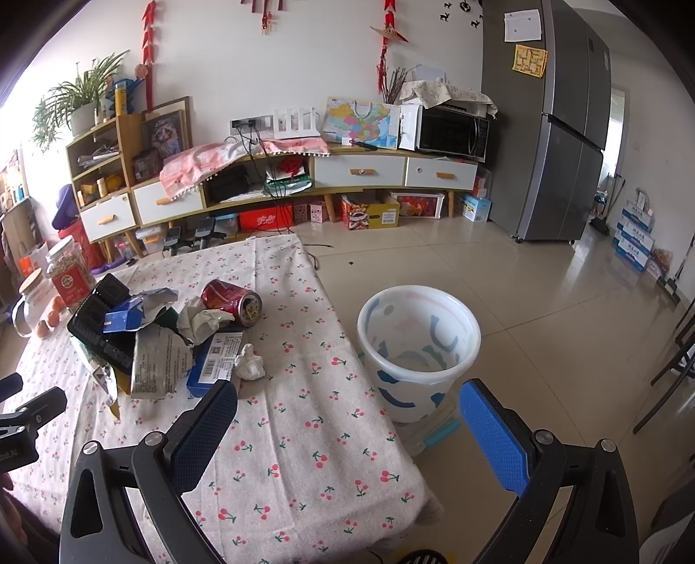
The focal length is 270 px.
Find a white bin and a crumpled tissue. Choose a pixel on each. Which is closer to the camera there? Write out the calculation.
White bin: pixel (416, 342), depth ≈ 52.0 cm
Crumpled tissue: pixel (249, 369), depth ≈ 28.3 cm
Comparison: 28.3 < 52.0
Closer: crumpled tissue
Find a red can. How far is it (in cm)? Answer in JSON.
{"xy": [232, 301], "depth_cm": 32.7}
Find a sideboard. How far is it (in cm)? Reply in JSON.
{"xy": [303, 178], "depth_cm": 115.5}
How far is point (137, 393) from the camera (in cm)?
20.7
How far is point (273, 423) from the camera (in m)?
0.25
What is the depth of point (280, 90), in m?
1.03
